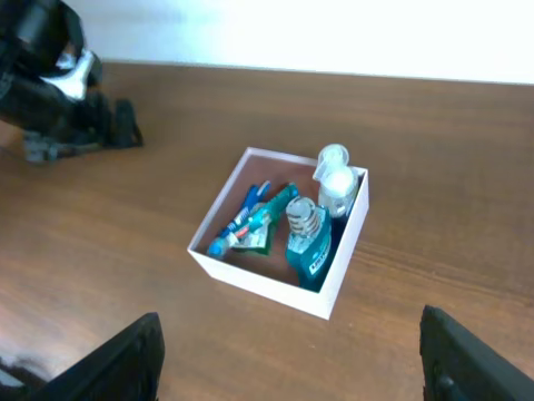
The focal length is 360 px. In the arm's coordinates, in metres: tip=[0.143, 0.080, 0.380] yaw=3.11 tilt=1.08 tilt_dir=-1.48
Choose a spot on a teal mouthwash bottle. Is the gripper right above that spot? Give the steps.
Teal mouthwash bottle: at (308, 256)
Where the gripper would land: below the picture
Gap right in the picture: about -0.025 m
Gap up in the picture: about 0.165 m
Picture right, in the arm's axes = (cos(yaw), sin(yaw)) = (cos(3.11), sin(3.11)) = (-1.000, 0.032)
Picture up, in the arm's axes = (-sin(yaw), cos(yaw)) = (-0.032, -1.000)
Move = gap right * picture right + gap up * picture up = -0.025 * (-1.000, 0.032) + 0.165 * (-0.032, -1.000) = (0.020, -0.166) m
Target = tip + move = (0.143, 0.080) + (0.020, -0.166) = (0.163, -0.086) m
Distance to move = sqrt(0.020^2 + (-0.166)^2) = 0.167 m
Lined up (within 0.02 m)? 0.167 >= 0.02, so no
